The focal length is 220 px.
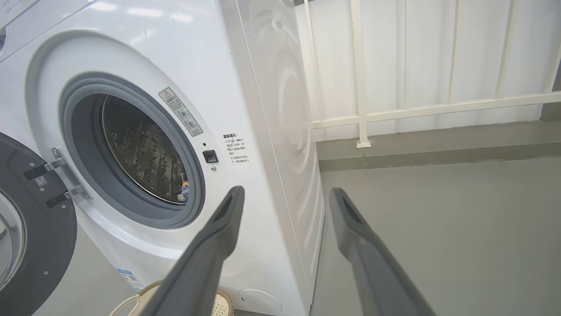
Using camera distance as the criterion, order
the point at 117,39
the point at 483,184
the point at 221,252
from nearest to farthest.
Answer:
the point at 221,252 < the point at 117,39 < the point at 483,184

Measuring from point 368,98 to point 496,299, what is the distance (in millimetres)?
825

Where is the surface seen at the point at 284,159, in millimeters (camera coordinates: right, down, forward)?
(4, 2, 396)

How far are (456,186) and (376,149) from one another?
0.347 metres

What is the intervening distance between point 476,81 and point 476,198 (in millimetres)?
514

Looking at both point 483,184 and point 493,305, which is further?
point 483,184

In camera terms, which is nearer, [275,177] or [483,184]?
[275,177]

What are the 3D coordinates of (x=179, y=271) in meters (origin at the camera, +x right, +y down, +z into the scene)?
(-0.030, 0.033, 0.061)

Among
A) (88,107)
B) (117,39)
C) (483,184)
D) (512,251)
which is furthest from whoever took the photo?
(483,184)

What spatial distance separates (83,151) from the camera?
431 millimetres

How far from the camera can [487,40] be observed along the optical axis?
0.807 meters

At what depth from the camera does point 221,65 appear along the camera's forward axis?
0.259 metres

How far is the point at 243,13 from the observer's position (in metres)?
0.278

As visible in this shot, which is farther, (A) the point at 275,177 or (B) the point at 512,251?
(B) the point at 512,251

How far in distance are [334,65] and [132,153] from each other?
859mm

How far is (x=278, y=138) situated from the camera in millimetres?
375

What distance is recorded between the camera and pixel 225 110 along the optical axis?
0.284m

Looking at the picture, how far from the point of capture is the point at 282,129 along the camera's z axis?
0.396 m

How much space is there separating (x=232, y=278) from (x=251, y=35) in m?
0.462

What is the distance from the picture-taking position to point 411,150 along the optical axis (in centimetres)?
97.6

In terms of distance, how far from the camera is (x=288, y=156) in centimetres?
42.2

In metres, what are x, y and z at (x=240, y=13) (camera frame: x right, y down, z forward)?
(-0.053, -0.185, 0.269)

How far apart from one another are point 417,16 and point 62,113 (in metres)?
1.157
